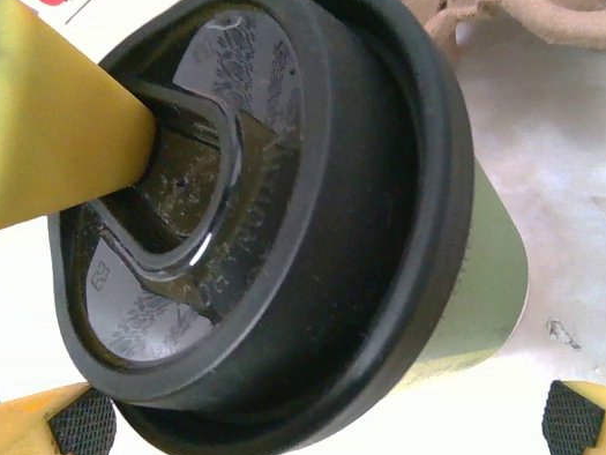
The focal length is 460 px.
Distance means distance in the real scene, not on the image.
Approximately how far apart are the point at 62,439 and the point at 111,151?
5.1 centimetres

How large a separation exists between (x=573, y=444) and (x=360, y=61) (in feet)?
0.259

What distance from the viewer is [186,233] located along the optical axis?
0.251ft

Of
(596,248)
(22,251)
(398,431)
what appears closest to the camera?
(596,248)

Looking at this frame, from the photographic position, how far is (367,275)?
57 millimetres

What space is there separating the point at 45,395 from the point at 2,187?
0.139 feet

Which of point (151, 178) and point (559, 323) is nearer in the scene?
point (151, 178)

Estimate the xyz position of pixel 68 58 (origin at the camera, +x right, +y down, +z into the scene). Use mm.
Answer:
(-35, -25, 70)

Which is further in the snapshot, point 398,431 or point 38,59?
point 398,431

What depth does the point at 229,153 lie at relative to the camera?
0.067 metres

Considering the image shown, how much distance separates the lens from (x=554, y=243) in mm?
145

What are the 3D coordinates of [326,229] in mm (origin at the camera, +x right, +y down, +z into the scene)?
(3, 0, 53)

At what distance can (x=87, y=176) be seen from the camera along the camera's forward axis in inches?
3.14

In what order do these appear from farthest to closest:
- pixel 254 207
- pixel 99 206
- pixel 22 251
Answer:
pixel 22 251, pixel 99 206, pixel 254 207

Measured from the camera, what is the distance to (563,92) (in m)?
0.155

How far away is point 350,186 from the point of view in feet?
0.179

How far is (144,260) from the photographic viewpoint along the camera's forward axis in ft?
0.242

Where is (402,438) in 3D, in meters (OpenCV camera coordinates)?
(0.036, 0.077, 0.162)

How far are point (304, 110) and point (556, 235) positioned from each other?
0.405 feet

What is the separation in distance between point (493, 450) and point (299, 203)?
13.2 centimetres

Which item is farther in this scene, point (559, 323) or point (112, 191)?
point (559, 323)

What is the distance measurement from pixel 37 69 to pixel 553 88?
159 mm

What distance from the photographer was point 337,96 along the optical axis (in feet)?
0.182
